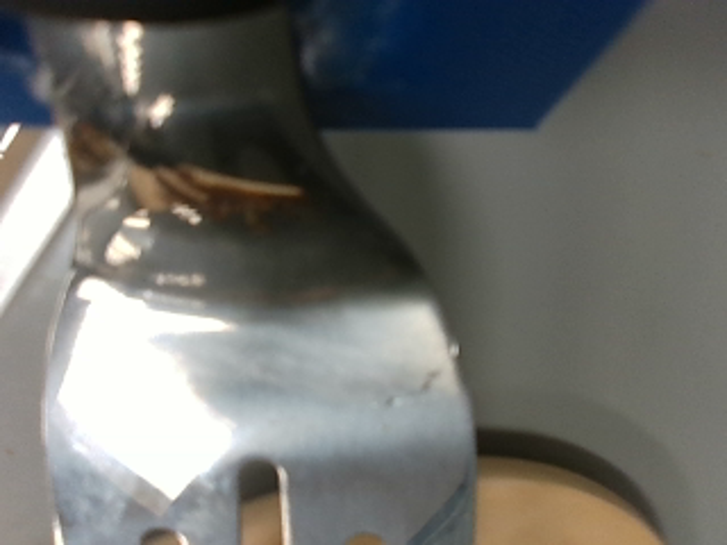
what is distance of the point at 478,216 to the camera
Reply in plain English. The depth of the point at 478,216 is 12.2cm.
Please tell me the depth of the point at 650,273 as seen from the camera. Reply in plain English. Along the camera's viewing axis, the point at 650,273 is 13.3cm out.
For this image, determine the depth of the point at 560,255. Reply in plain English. In this image, the depth of the point at 560,255 is roughly 12.7cm.
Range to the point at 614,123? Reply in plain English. The depth of the point at 614,123 is 12.2cm.
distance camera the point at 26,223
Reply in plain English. The point at 26,223 has a depth from the camera of 10.9cm.
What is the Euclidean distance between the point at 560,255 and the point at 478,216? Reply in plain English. Straight-line distance, the point at 560,255 to the point at 478,216: 1.8cm.
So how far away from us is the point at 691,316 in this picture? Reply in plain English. The point at 691,316 lies at roughly 13.7cm from the camera.
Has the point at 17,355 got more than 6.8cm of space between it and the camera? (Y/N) Y
